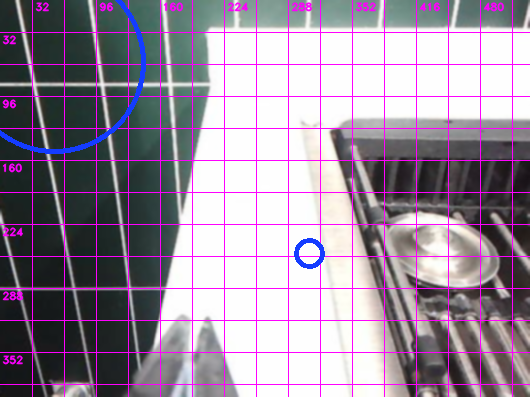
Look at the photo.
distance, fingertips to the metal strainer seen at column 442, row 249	32 cm
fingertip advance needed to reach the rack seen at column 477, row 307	18 cm
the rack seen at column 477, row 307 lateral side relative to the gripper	Right
